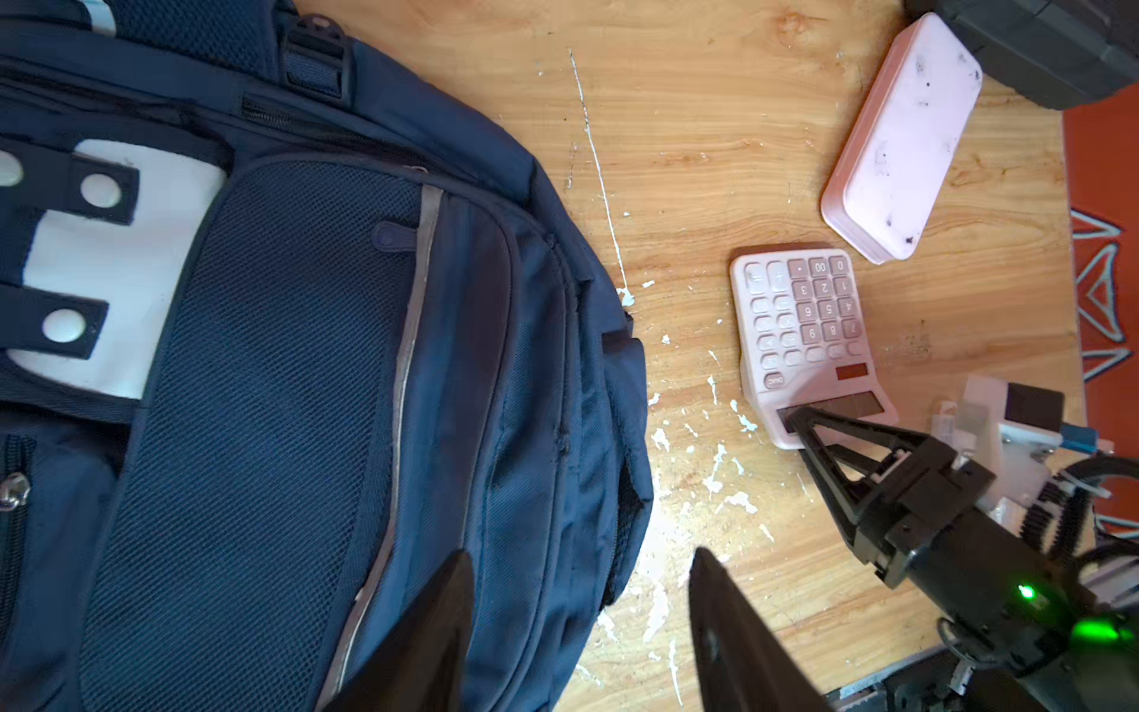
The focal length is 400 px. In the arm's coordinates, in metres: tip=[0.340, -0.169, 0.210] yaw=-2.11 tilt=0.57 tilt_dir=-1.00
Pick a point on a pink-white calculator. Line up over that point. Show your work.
Pink-white calculator: at (804, 349)
Spot straight below the gripper: (519, 473)
Gap right in the picture ≈ 0.247 m
Gap up in the picture ≈ 0.053 m
Picture right, in the arm's axes = (cos(yaw), sin(yaw)) = (cos(-2.11), sin(-2.11)) = (-0.513, -0.858)
Picture up, in the arm's axes = (-sin(yaw), cos(yaw)) = (0.858, -0.513)
Move = gap right × picture right + gap up × picture up = 0.247 × (-0.513, -0.858) + 0.053 × (0.858, -0.513) = (-0.081, -0.239) m
Target = tip + move = (0.340, -0.169) + (-0.081, -0.239) = (0.259, -0.408) m
Distance to move = √((-0.081)² + (-0.239)²) = 0.252 m
Lined up before the move (within 0.02 m)? 0.252 ≥ 0.02, so no
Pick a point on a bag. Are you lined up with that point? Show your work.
Bag: at (322, 357)
Spot straight below the gripper: (519, 473)
Gap right in the picture ≈ -0.087 m
Gap up in the picture ≈ 0.049 m
Picture right, in the arm's axes = (cos(yaw), sin(yaw)) = (cos(-2.11), sin(-2.11)) = (-0.513, -0.858)
Picture up, in the arm's axes = (-sin(yaw), cos(yaw)) = (0.858, -0.513)
Move = gap right × picture right + gap up × picture up = -0.087 × (-0.513, -0.858) + 0.049 × (0.858, -0.513) = (0.087, 0.050) m
Target = tip + move = (0.340, -0.169) + (0.087, 0.050) = (0.427, -0.119) m
Distance to move = √(0.087² + 0.050²) = 0.100 m
Lined up (within 0.02 m)? 0.100 ≥ 0.02, so no
